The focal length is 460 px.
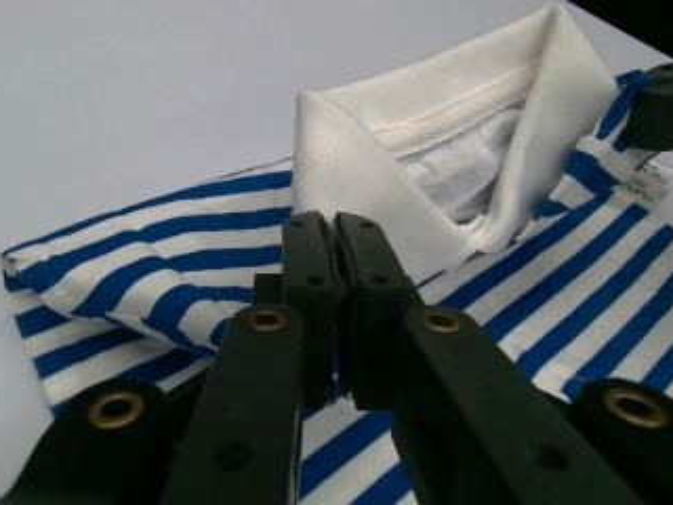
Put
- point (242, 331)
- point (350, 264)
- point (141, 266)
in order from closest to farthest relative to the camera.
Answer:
point (242, 331), point (350, 264), point (141, 266)

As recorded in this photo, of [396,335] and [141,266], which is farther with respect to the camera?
[141,266]

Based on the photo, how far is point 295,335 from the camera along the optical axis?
2.77 inches

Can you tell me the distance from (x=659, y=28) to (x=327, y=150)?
1.912ft

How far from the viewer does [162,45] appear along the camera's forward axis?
0.890 ft

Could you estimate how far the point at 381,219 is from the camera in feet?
0.429

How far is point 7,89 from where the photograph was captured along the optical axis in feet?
0.719

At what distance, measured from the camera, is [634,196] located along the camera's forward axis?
0.894 feet

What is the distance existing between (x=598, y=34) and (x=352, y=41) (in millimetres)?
258

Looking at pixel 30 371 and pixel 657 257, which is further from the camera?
pixel 657 257

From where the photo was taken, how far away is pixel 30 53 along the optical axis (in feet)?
0.790

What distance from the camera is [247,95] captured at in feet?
0.845

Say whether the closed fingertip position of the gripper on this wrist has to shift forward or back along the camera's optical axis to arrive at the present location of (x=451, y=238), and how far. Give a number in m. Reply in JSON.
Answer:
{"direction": "forward", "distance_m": 0.039}

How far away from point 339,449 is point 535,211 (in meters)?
0.113

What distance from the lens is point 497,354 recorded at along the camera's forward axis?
0.068 metres

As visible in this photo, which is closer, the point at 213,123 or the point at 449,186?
the point at 449,186

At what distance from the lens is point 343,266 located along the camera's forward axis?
9.7cm

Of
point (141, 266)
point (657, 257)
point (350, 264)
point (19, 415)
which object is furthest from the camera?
point (657, 257)

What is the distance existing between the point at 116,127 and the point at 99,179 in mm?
39

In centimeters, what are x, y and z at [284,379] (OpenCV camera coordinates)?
(-0.7, 1.7, 6.1)

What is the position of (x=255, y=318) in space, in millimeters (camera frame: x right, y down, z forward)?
(-14, 11, 75)

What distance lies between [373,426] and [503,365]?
105mm

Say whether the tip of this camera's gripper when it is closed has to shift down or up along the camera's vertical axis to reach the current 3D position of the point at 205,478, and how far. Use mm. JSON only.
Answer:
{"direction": "down", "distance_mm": 17}

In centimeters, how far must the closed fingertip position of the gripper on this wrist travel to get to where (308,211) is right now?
1.9

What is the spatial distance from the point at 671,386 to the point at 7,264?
0.274m

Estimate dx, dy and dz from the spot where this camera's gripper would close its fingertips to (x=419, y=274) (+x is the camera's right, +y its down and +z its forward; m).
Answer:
(0.027, 0.001, 0.041)

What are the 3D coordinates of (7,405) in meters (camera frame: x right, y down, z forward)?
(-0.104, 0.048, 0.135)
